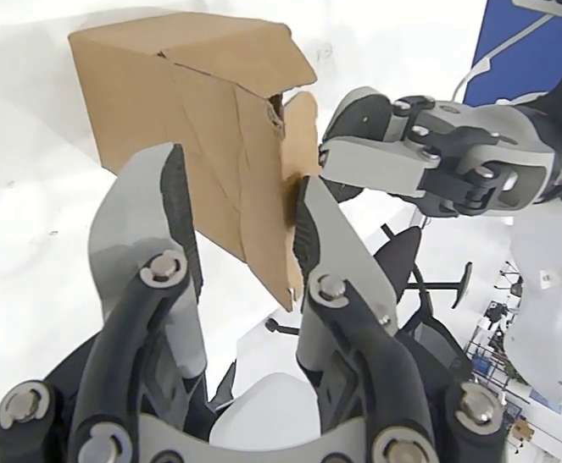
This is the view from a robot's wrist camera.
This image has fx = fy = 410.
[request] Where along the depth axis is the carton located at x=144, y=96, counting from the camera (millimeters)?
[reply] 168 mm
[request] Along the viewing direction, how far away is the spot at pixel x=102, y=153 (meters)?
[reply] 0.23 m
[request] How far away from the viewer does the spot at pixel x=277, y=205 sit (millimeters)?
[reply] 142 mm
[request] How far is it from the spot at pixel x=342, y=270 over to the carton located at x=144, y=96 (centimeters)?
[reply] 12 cm
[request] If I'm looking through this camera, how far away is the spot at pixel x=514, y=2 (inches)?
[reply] 8 in
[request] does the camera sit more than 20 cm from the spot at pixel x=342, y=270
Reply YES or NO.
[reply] NO
